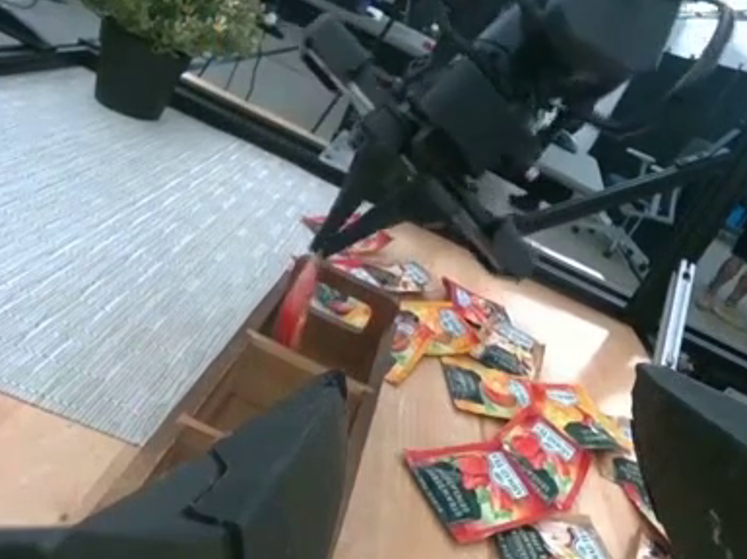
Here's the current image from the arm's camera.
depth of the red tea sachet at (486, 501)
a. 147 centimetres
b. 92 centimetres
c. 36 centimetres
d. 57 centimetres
c. 36 centimetres
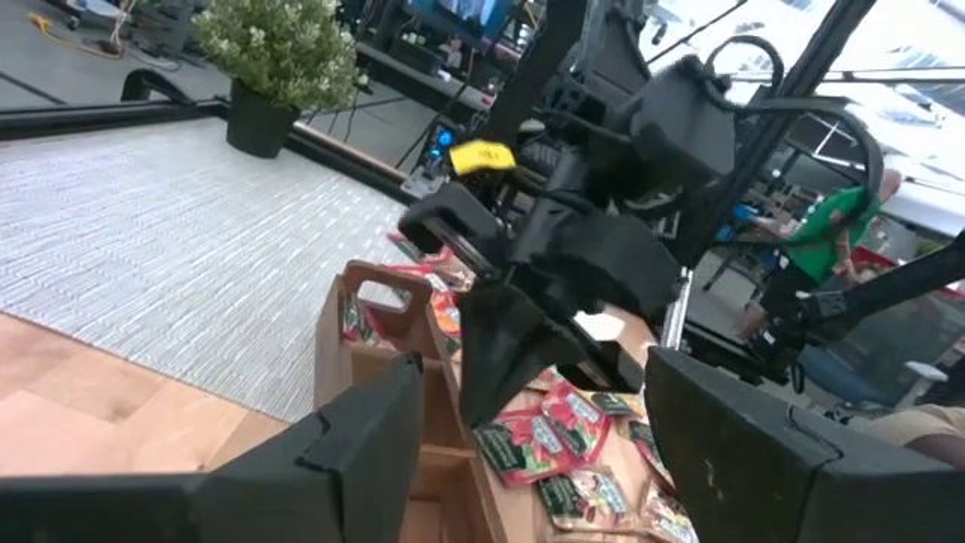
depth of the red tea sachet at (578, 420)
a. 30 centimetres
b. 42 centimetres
b. 42 centimetres
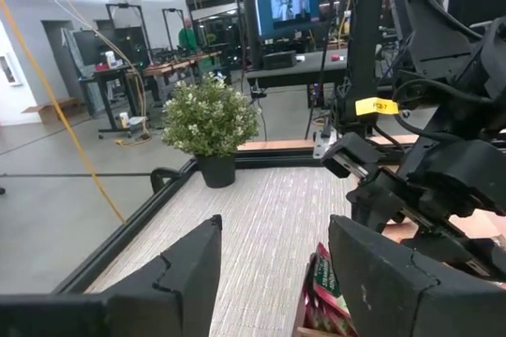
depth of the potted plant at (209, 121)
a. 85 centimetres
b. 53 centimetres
b. 53 centimetres
